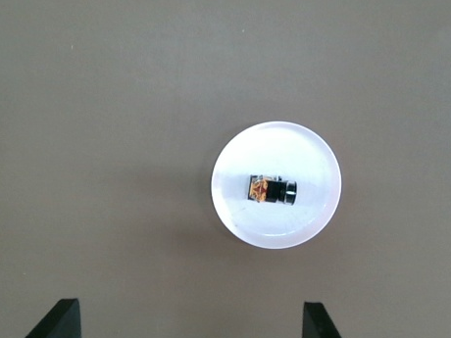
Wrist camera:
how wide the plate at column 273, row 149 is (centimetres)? about 18.5 centimetres
